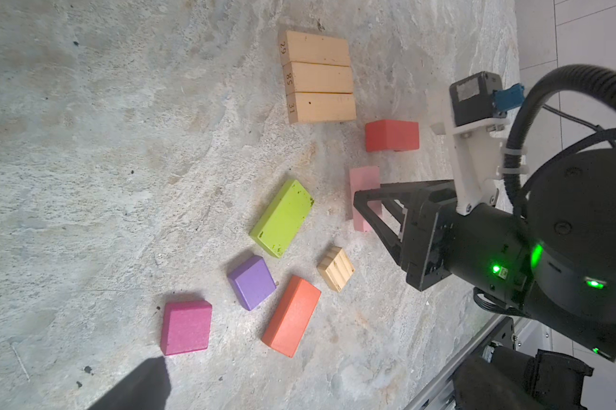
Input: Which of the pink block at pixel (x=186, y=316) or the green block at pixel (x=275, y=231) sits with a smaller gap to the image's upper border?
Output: the green block
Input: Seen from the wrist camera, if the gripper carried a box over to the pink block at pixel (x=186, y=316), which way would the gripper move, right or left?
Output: left
